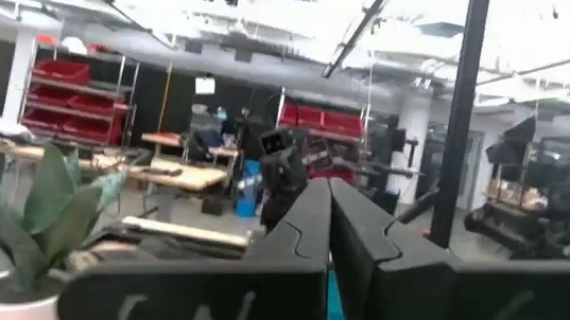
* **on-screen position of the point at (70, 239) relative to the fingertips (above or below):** below
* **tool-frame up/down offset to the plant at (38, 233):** 0.16 m down
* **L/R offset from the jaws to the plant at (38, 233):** 0.28 m to the left
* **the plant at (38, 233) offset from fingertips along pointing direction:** 0.20 m
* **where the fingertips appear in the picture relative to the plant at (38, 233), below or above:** above
